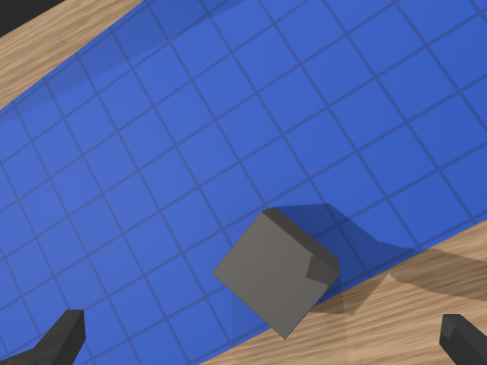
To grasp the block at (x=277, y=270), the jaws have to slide right.
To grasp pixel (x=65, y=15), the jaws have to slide left.
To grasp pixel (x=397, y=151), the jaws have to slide right.
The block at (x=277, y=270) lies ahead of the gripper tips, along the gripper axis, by 0.07 metres.
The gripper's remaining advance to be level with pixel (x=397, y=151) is 0.11 metres.
